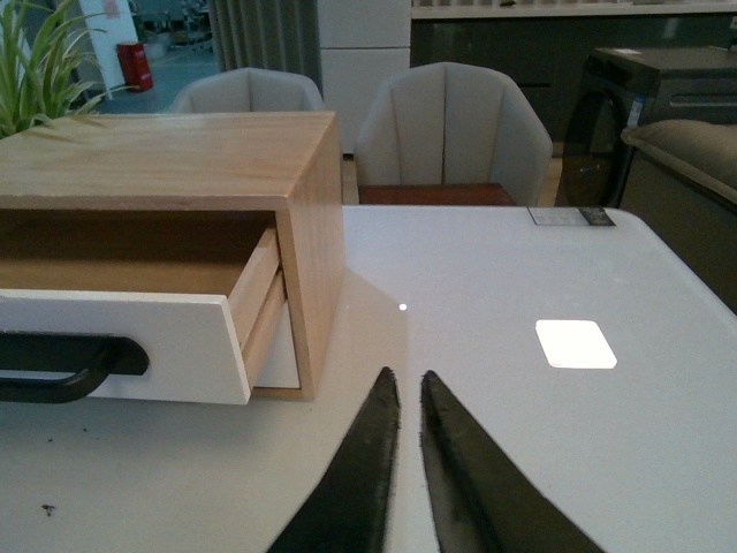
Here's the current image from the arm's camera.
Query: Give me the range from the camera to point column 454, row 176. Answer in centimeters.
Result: Around 121.4 centimeters
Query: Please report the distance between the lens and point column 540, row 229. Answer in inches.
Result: Around 30.5 inches
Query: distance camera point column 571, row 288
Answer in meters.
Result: Around 0.627 meters
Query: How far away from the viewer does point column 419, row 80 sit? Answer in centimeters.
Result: Around 114.2 centimeters
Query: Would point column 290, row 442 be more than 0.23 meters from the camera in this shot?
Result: Yes
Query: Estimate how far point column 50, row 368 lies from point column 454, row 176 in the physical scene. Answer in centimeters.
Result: Around 108.8 centimeters
